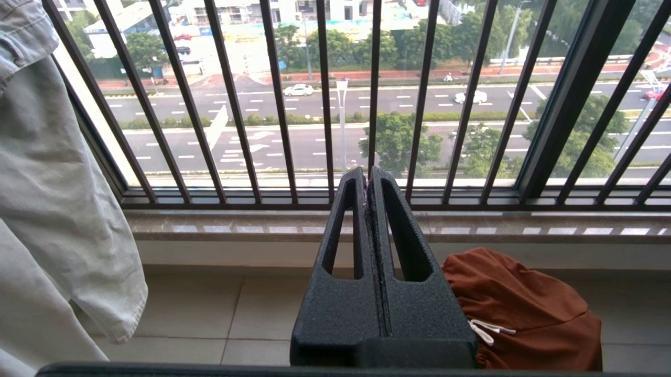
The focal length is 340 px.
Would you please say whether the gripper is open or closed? The gripper appears to be closed, with its two fingers together.
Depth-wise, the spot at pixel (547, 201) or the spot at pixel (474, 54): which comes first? The spot at pixel (474, 54).
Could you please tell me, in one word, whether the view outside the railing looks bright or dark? Bright
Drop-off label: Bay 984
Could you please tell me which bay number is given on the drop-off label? The drop-off label gives bay 984.
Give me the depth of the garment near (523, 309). About 76.6 centimetres.
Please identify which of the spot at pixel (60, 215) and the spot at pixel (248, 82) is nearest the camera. The spot at pixel (60, 215).
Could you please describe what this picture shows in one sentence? A black gripper points toward a dark barred railing above a tiled floor, with light-coloured fabric on the left, a reddish-brown cloth item with a white cord on the right, and a road with cars and trees below outside.
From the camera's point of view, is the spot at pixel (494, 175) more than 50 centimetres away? Yep.
